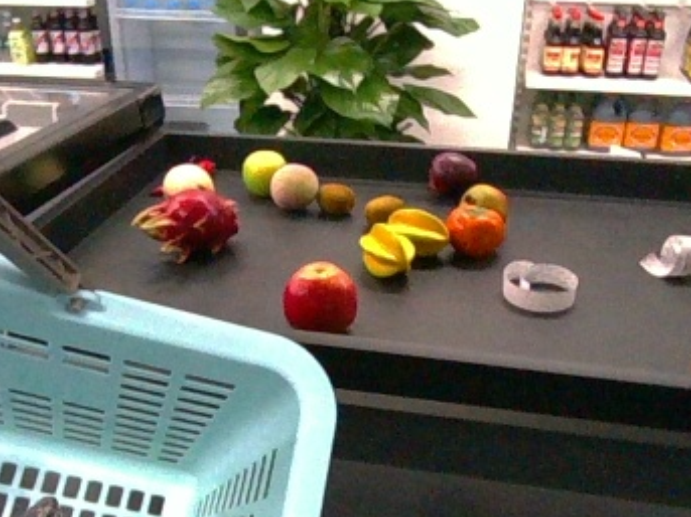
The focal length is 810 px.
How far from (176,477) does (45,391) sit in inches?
4.64

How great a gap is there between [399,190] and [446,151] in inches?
4.43

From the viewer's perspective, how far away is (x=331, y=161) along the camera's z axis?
155.4 cm

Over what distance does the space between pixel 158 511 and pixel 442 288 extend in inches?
26.85

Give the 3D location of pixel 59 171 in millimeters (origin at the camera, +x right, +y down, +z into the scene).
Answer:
(-457, -137, 1281)

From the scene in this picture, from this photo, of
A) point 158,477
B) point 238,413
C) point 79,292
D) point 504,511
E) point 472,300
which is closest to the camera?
point 79,292

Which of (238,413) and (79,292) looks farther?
(238,413)

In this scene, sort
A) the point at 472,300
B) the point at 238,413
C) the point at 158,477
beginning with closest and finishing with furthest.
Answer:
1. the point at 238,413
2. the point at 158,477
3. the point at 472,300

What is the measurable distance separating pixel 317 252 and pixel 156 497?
0.74 meters

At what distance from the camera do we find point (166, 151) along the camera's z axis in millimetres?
1556

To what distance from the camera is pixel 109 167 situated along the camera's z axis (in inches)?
54.77

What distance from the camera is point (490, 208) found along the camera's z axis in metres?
1.28

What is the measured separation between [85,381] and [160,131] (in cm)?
122.1

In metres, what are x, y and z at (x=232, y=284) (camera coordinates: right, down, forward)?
(-0.160, 0.038, 1.132)

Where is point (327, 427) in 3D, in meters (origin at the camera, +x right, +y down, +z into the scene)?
(-0.009, 0.079, 0.368)

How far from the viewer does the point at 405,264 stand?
3.774 ft

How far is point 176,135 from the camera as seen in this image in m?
1.58

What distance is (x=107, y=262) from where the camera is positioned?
1.20 meters

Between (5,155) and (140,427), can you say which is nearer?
(140,427)

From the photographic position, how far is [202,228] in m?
1.19

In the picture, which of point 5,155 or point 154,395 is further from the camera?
point 5,155

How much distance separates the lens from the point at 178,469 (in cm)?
50.3
